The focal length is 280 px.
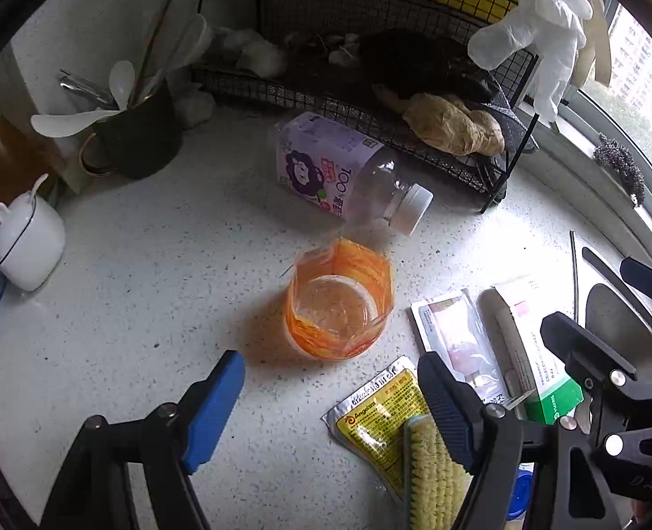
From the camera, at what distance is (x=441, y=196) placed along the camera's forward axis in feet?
0.847

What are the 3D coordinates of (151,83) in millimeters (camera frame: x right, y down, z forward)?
(-180, -191, 201)

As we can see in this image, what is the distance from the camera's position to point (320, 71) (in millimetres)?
239

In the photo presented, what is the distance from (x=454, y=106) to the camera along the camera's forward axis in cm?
18.2

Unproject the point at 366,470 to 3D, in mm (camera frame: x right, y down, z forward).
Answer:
(26, 131, 143)

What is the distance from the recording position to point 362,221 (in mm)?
233

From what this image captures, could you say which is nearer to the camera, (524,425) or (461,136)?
(524,425)

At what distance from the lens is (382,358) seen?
18.1 centimetres

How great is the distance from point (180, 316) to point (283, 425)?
10.6cm

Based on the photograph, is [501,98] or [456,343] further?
[501,98]

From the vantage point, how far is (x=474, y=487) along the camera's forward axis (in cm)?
4.1

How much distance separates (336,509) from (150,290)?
21.0 cm

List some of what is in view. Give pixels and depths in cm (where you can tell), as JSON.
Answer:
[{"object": "yellow brush", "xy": [434, 474], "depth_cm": 11.5}, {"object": "empty orange-wrapped plastic cup", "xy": [339, 308]}, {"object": "empty purple-labelled bottle", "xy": [348, 174], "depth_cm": 18.1}, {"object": "yellow sachet", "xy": [380, 420], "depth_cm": 15.4}]

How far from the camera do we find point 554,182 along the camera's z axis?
11.44 inches

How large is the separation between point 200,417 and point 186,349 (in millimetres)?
123

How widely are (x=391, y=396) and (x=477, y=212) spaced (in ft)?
0.661

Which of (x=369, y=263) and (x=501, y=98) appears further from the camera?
(x=501, y=98)

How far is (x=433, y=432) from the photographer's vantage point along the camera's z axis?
129 mm
